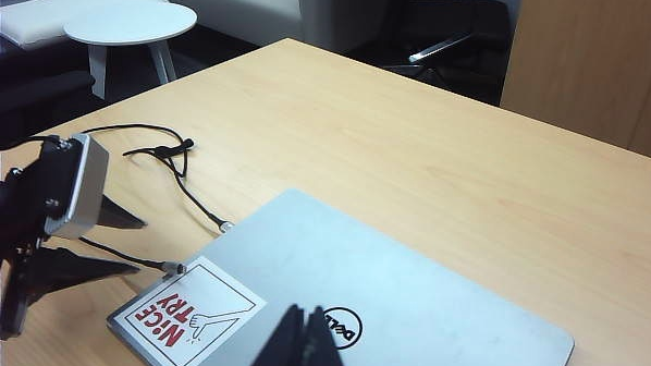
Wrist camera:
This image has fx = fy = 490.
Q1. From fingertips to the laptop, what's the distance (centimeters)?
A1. about 34.6 centimetres

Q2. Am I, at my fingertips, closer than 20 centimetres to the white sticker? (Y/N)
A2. N

